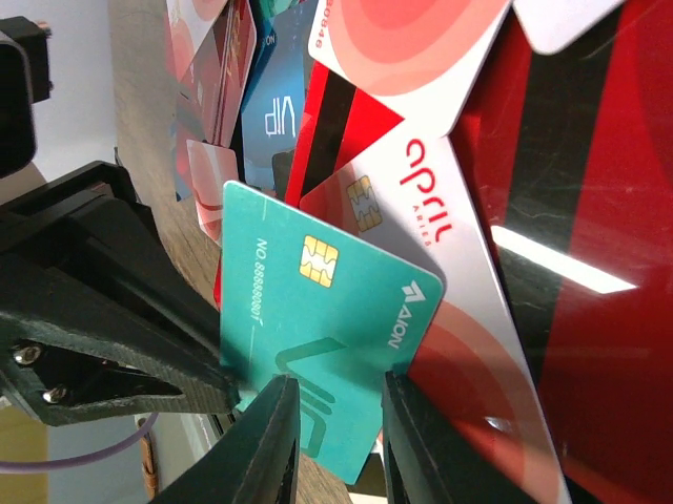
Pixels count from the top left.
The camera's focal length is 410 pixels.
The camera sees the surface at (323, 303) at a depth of 9.5 centimetres.
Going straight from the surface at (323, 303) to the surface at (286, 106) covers 6.6 centimetres.
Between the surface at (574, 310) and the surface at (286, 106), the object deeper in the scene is the surface at (286, 106).
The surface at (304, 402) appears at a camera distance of 11.8 centimetres.
